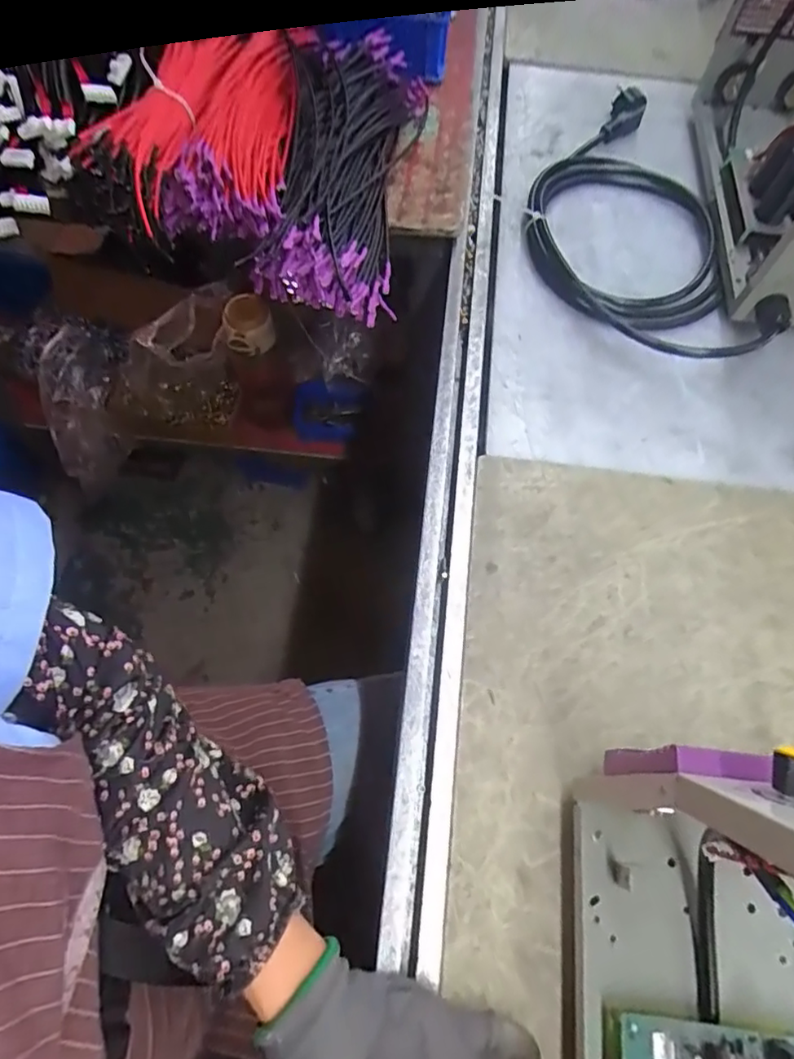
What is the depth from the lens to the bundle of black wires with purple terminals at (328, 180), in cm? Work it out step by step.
Edge pixels: (371, 35), (322, 309)
Real span parallel to the image plane ≈ 29.7 cm
Span in pixels = √((371 - 322)² + (309 - 35)²) = 278 px
Focal length ≈ 570 px
Depth = focal length · real span / span in pixels = 570 · 29.7 / 278 = 60.9 cm
